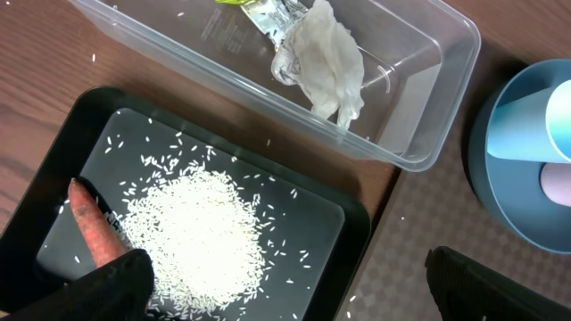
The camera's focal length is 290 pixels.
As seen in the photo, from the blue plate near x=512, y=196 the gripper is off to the left.
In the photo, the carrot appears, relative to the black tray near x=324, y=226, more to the left.
